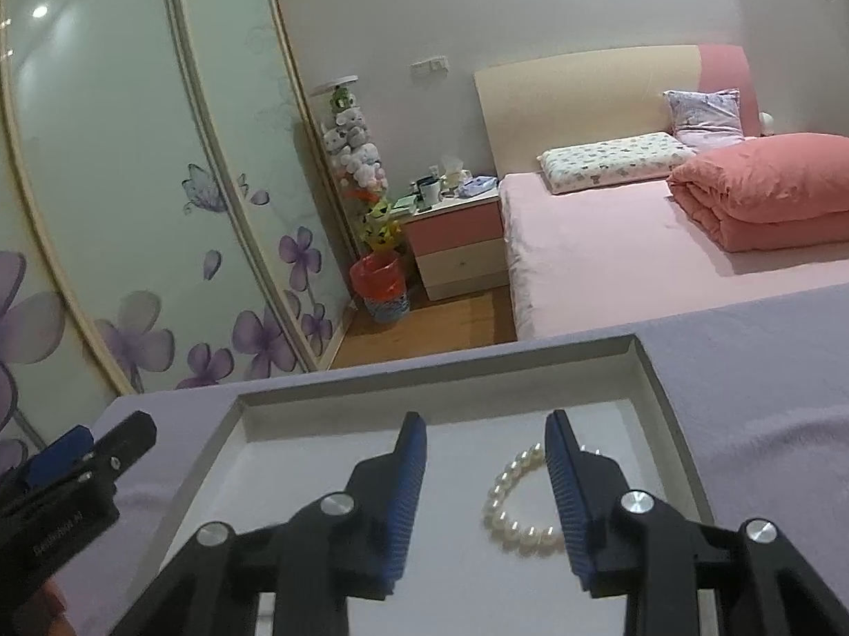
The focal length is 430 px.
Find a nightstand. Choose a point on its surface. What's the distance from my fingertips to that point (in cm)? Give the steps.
Where the fingertips would meet: pixel (488, 438), depth: about 12.9 cm
Nightstand: pixel (457, 245), depth: about 191.9 cm
Forward = object depth - fingertip depth = 191.9 - 12.9 = 179.0 cm
Right of the fingertips: about -12.6 cm
Down from the fingertips: about -38.1 cm
Total distance = sqrt(forward^2 + right^2 + down^2) = sqrt(179.0^2 + (-12.6)^2 + (-38.1)^2) = 183.4 cm
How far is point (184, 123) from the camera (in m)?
1.036
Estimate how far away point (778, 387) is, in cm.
23.3
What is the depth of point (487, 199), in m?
1.796
